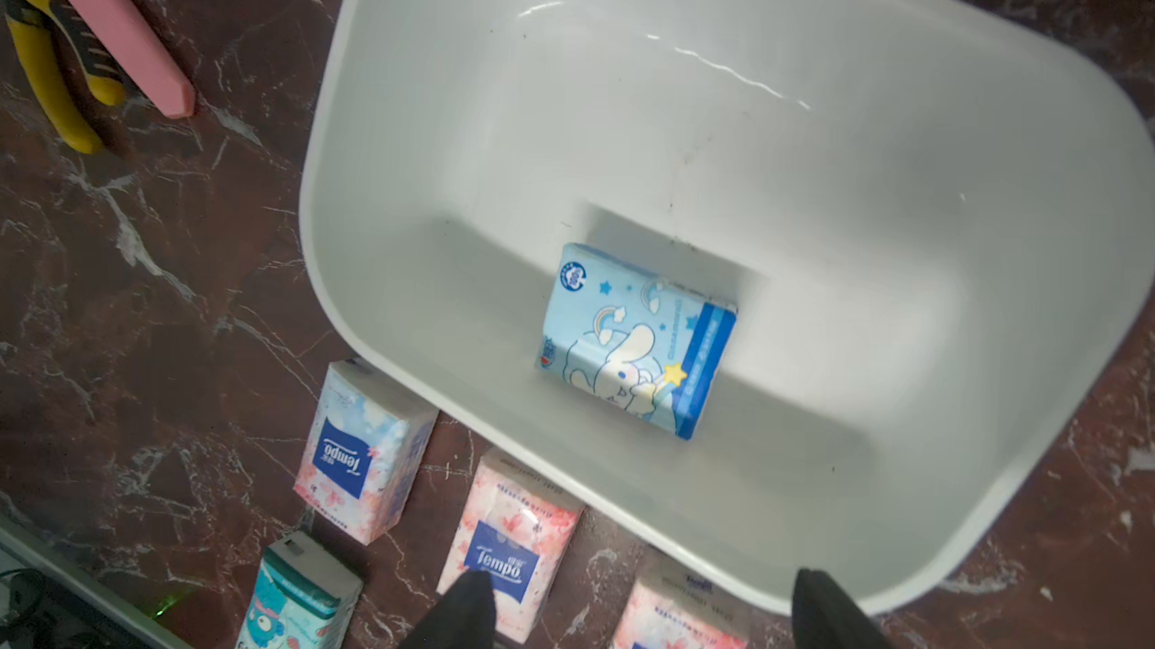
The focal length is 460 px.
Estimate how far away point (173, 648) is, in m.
0.328
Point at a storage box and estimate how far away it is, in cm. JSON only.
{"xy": [493, 108], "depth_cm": 20.9}
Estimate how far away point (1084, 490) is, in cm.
17.9
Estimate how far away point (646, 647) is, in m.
0.204
